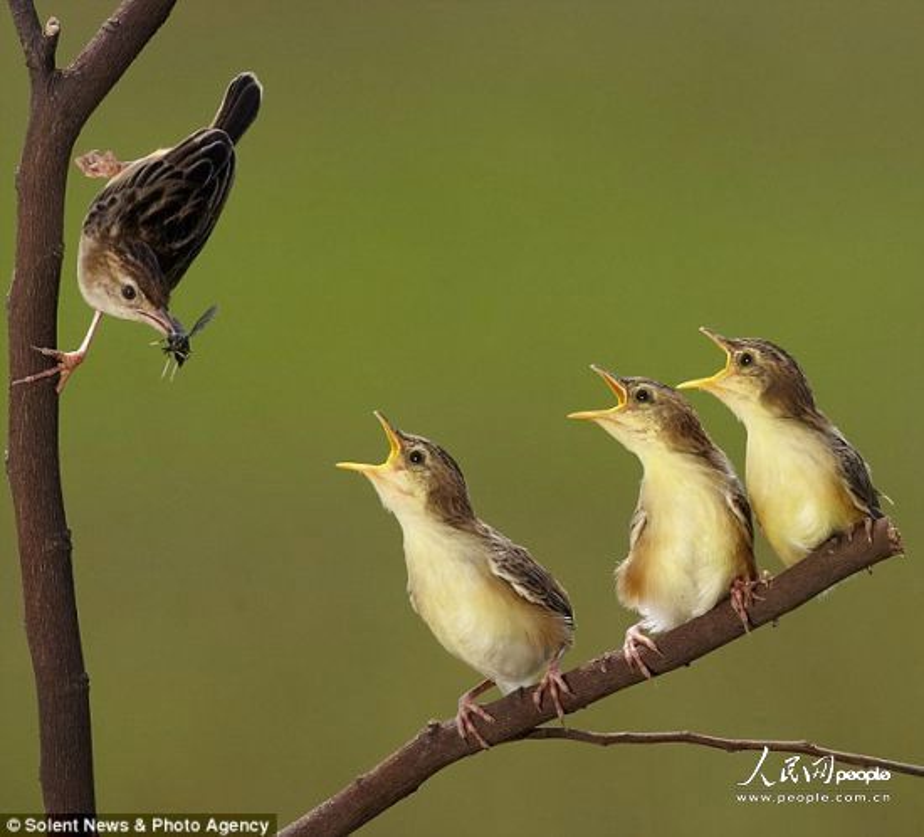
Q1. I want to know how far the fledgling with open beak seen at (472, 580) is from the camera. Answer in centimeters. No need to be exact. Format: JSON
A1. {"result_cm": 55}

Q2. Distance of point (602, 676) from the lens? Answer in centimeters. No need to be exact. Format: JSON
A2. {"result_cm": 54}

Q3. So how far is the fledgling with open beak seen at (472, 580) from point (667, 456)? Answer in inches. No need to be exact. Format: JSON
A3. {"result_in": 2}

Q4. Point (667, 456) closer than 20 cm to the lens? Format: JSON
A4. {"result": false}

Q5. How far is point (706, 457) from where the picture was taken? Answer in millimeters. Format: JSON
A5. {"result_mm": 551}

